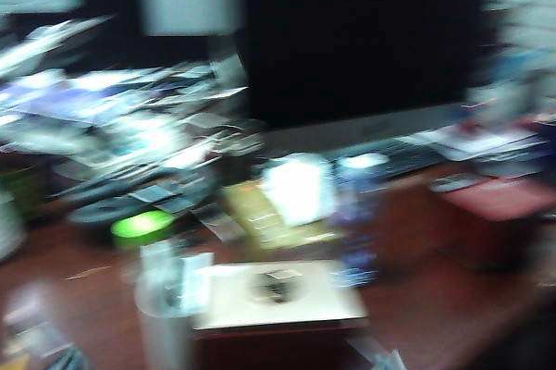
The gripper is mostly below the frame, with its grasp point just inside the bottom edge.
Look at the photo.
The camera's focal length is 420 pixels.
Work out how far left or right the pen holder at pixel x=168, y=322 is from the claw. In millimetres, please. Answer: left 90 millimetres
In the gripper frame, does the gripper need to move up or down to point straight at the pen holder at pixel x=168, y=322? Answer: down
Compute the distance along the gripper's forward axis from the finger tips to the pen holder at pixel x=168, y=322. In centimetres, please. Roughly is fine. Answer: 22 centimetres
